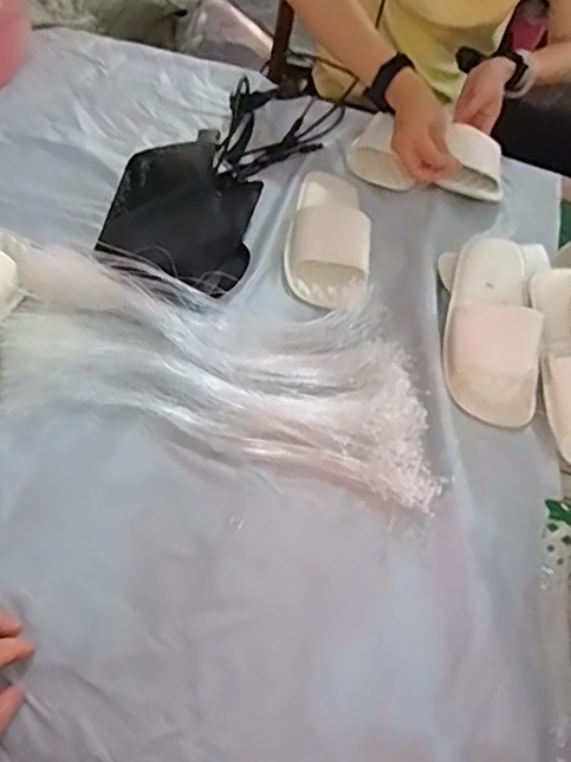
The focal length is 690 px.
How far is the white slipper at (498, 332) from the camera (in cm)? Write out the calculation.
Edges: (497, 237), (486, 424)
Actual size parallel to the image plane: about 20.6 cm
Size in the image = sqrt((497 - 486)^2 + (424 - 237)^2) = 187 px
Depth = focal length * actual size / size in the image = 690 * 20.6 / 187 = 76.0 cm
